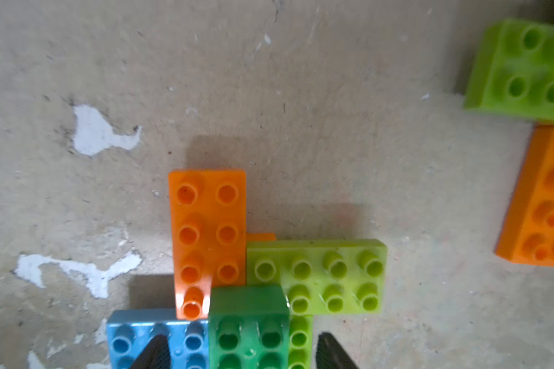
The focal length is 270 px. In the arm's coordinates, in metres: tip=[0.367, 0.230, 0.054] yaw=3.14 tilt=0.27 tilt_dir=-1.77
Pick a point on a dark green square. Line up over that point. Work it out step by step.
Dark green square: pixel (249, 335)
Going straight down, the gripper lands at: (241, 336)
Gap right in the image ≈ 0.003 m
Gap up in the image ≈ -0.001 m
Image right, in the arm's axes = (cos(yaw), sin(yaw)) = (cos(3.14), sin(3.14)) = (-1.000, 0.002)
Image up, in the arm's axes = (-sin(yaw), cos(yaw)) = (-0.002, -1.000)
Move = gap right * image right + gap up * image up = 0.003 * (-1.000, 0.002) + (-0.001) * (-0.002, -1.000) = (-0.003, 0.001) m
New position = tip + move = (0.367, 0.230) + (-0.003, 0.001) = (0.364, 0.231) m
Distance to move = sqrt((-0.003)^2 + 0.001^2) = 0.003 m
Lined up before the move (within 0.02 m)? 0.003 < 0.02, so yes
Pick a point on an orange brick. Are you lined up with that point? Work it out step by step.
Orange brick: pixel (208, 233)
Going straight down, the gripper lands at: (241, 336)
Gap right in the image ≈ -0.013 m
Gap up in the image ≈ 0.032 m
Image right, in the arm's axes = (cos(yaw), sin(yaw)) = (cos(3.14), sin(3.14)) = (-1.000, 0.002)
Image up, in the arm's axes = (-sin(yaw), cos(yaw)) = (-0.002, -1.000)
Move = gap right * image right + gap up * image up = -0.013 * (-1.000, 0.002) + 0.032 * (-0.002, -1.000) = (0.013, -0.032) m
New position = tip + move = (0.367, 0.230) + (0.013, -0.032) = (0.380, 0.198) m
Distance to move = sqrt(0.013^2 + (-0.032)^2) = 0.035 m
Lined up (within 0.02 m)? 0.035 >= 0.02, so no
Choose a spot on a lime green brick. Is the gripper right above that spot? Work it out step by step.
Lime green brick: pixel (318, 278)
Going straight down, the gripper lands at: (241, 336)
Gap right in the image ≈ 0.036 m
Gap up in the image ≈ 0.011 m
Image right, in the arm's axes = (cos(yaw), sin(yaw)) = (cos(3.14), sin(3.14)) = (-1.000, 0.002)
Image up, in the arm's axes = (-sin(yaw), cos(yaw)) = (-0.002, -1.000)
Move = gap right * image right + gap up * image up = 0.036 * (-1.000, 0.002) + 0.011 * (-0.002, -1.000) = (-0.036, -0.011) m
New position = tip + move = (0.367, 0.230) + (-0.036, -0.011) = (0.331, 0.219) m
Distance to move = sqrt((-0.036)^2 + (-0.011)^2) = 0.038 m
Lined up (within 0.02 m)? 0.038 >= 0.02, so no
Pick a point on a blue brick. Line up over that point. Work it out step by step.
Blue brick: pixel (126, 331)
Going straight down, the gripper lands at: (241, 336)
Gap right in the image ≈ -0.051 m
Gap up in the image ≈ -0.011 m
Image right, in the arm's axes = (cos(yaw), sin(yaw)) = (cos(3.14), sin(3.14)) = (-1.000, 0.002)
Image up, in the arm's axes = (-sin(yaw), cos(yaw)) = (-0.002, -1.000)
Move = gap right * image right + gap up * image up = -0.051 * (-1.000, 0.002) + (-0.011) * (-0.002, -1.000) = (0.051, 0.011) m
New position = tip + move = (0.367, 0.230) + (0.051, 0.011) = (0.418, 0.241) m
Distance to move = sqrt(0.051^2 + 0.011^2) = 0.052 m
Lined up before the move (within 0.02 m)? 0.052 >= 0.02, so no
